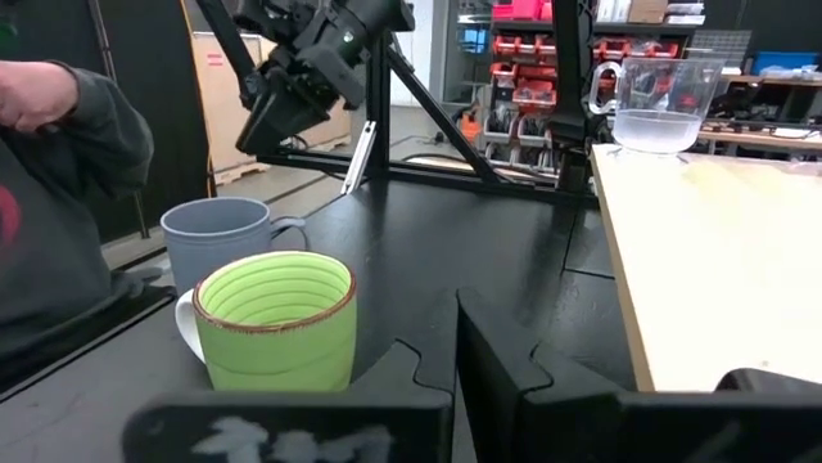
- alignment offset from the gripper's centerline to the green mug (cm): 7.5 left, then 6.7 down
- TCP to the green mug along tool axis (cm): 8.8
